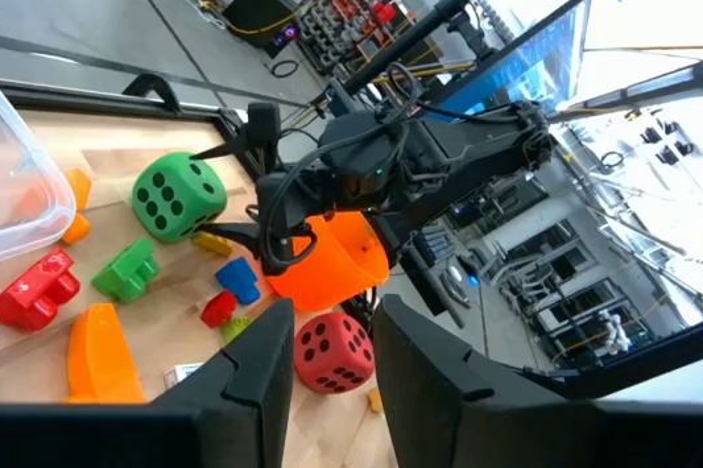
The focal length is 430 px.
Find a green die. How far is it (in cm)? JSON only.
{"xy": [177, 190], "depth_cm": 46.9}
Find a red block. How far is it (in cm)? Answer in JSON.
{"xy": [24, 306], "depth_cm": 30.4}
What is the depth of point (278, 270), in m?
0.477
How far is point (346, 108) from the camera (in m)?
1.237
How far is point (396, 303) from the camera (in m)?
0.098
